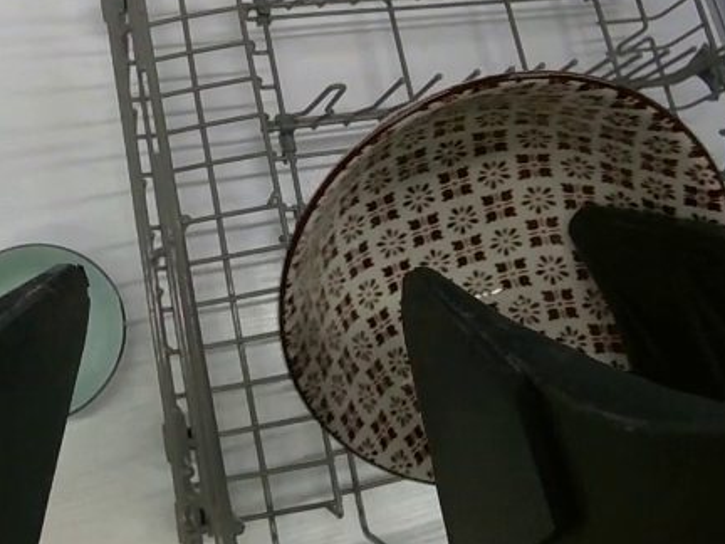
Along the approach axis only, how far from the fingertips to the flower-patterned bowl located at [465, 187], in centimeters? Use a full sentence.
The along-axis distance from the fingertips to the flower-patterned bowl located at [465, 187] works out to 5.1 centimeters.

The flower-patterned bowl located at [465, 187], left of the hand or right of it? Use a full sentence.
With the gripper as reference, the flower-patterned bowl located at [465, 187] sits to the right.

